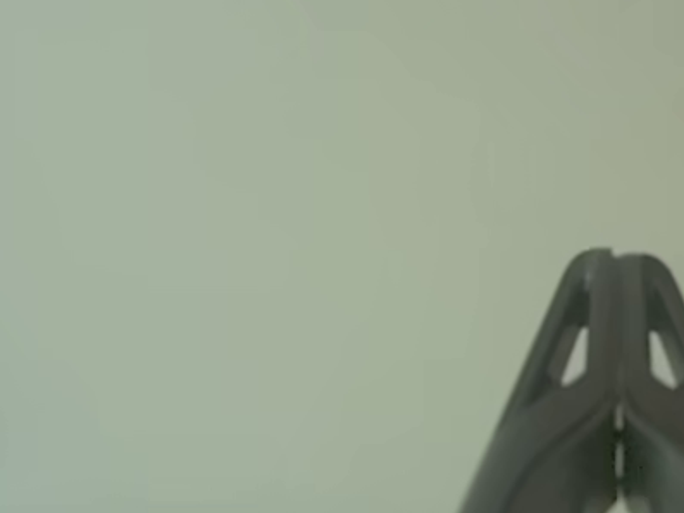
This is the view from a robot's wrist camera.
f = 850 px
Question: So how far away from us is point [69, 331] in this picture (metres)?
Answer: Around 0.953 metres.

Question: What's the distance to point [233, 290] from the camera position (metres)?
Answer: Around 0.895 metres.

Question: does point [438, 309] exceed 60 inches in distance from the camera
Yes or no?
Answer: No.

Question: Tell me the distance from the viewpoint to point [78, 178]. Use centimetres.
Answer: Around 85.8 centimetres.

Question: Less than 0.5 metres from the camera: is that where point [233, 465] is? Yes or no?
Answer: No.

